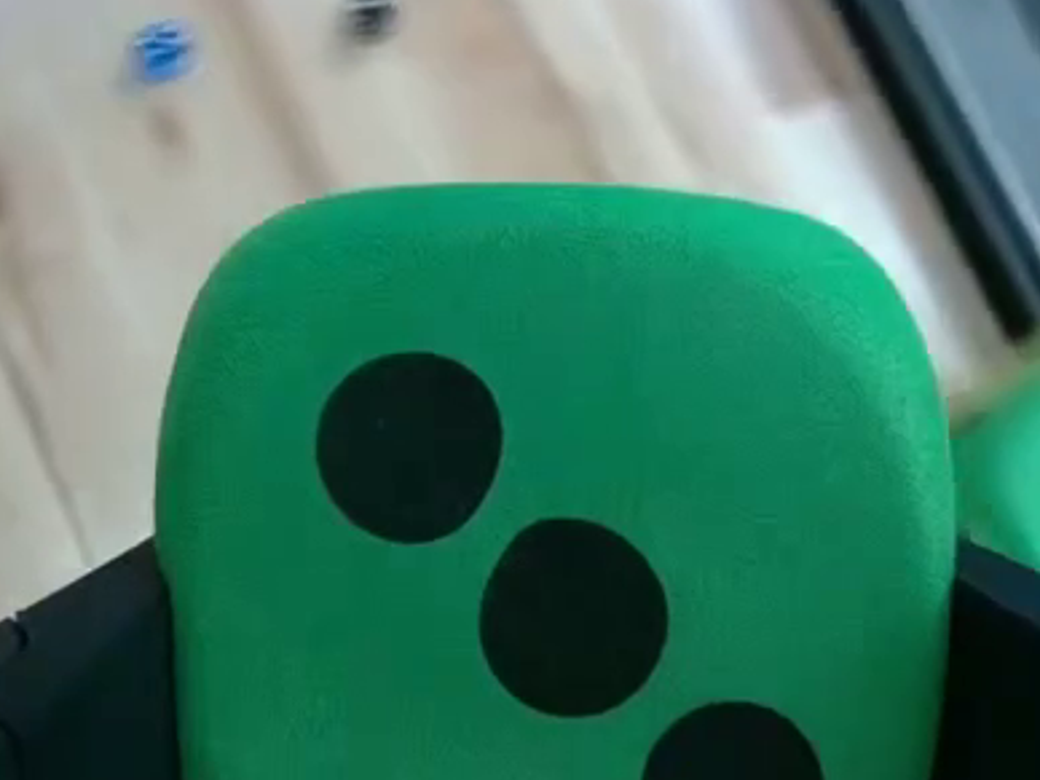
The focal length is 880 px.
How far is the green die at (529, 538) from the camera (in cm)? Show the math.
Actual span ≈ 7.4 cm
Opposite edges: (159, 538), (952, 538)
Span in the image = 952 − 159 = 793 px
Depth = focal length × actual span ÷ span in the image = 880 × 7.4 ÷ 793 = 8.2 cm
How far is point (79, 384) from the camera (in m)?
0.30
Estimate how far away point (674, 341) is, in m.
0.08
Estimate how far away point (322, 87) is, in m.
0.33
